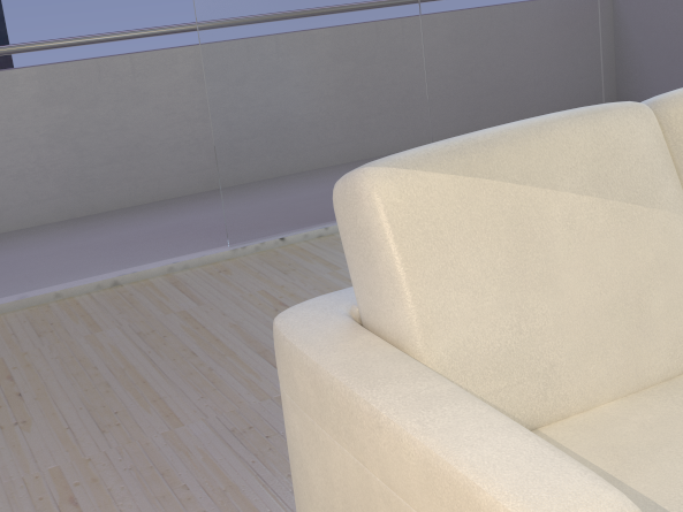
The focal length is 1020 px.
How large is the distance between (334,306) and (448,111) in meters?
2.87

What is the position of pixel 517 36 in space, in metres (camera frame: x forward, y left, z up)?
(4.62, -0.81, 1.01)

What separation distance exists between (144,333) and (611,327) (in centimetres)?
208

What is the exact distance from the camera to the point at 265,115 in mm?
4173

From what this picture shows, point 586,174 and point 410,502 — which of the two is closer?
point 410,502

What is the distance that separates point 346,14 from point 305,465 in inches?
112

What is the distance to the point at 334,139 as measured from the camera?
14.2 feet

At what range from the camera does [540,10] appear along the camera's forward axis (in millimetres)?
4644

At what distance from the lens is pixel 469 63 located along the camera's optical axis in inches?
179

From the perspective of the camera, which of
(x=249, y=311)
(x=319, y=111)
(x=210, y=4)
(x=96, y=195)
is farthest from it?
(x=96, y=195)

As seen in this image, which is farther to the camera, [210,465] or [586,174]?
[210,465]

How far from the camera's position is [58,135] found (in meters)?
4.92

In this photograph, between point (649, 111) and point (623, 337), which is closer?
point (623, 337)

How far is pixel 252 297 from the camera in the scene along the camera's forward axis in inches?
146

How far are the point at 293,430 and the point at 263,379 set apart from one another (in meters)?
1.24

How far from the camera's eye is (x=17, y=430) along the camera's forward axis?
287 centimetres

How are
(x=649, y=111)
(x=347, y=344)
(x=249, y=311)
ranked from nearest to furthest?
(x=347, y=344) → (x=649, y=111) → (x=249, y=311)

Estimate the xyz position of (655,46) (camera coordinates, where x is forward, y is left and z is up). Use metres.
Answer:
(4.99, -1.58, 1.06)

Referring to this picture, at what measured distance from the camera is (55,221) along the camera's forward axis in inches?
197

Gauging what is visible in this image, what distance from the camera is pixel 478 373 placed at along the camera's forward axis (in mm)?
1633

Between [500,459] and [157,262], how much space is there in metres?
3.06

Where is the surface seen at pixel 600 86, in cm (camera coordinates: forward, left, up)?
(489, -127, 83)

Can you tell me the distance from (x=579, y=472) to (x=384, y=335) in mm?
554
